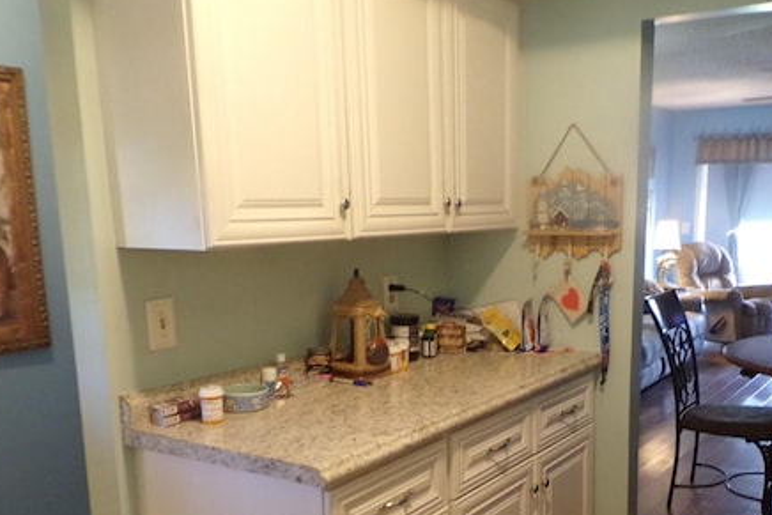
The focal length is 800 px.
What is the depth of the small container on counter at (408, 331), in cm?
266.6
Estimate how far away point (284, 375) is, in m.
2.200
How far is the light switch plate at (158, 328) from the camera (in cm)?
202.9
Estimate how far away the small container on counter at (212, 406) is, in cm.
192.9
